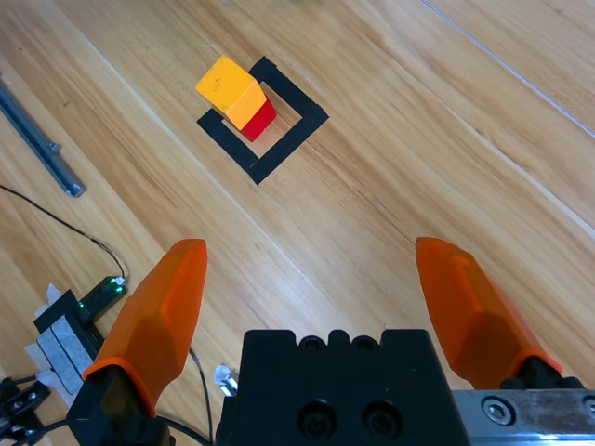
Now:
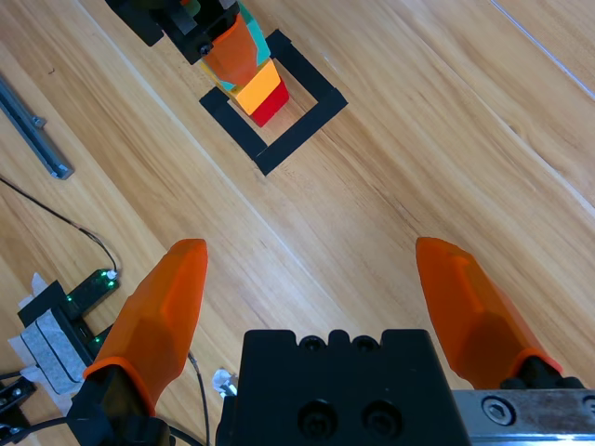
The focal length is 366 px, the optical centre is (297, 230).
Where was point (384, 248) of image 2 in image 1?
[368, 245]
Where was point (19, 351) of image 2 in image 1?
[34, 357]
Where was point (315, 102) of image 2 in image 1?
[300, 117]
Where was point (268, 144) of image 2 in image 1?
[259, 156]
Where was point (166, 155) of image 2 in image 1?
[168, 171]
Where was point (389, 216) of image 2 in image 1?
[370, 216]
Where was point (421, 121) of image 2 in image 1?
[395, 129]
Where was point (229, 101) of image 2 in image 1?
[223, 121]
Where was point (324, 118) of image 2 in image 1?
[309, 131]
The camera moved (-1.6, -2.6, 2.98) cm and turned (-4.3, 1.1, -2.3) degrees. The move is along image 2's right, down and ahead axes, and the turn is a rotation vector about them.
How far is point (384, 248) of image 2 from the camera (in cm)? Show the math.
Match in image 1: (368, 245)
Lens distortion: small
With the camera's turn undone = (368, 245) rotated by (4.3, -1.1, 2.3) degrees = (361, 220)
Shift in y = 220 − 248 = -28 px
Pixels from centre = 220 − 230 = -10 px
Depth = (focal length × move down − pixels from centre × move ahead) ÷ shift = (366 × (-2.6) − (-10) × 2.98) ÷ (-28) = (-951.6 − (-29.8)) ÷ (-28) = -921.8 ÷ (-28) = 32.9 cm
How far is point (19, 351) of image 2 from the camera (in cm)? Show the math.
Match in image 1: (34, 357)
Lens distortion: small
With the camera's turn undone = (34, 357) rotated by (4.3, -1.1, 2.3) degrees = (25, 318)
Shift in y = 318 − 351 = -33 px
Pixels from centre = 318 − 230 = 88 px
Depth = (focal length × move down − pixels from centre × move ahead) ÷ shift = (366 × (-2.6) − 88 × 2.98) ÷ (-33) = (-951.6 − 262.24) ÷ (-33) = -1213.84 ÷ (-33) = 36.8 cm
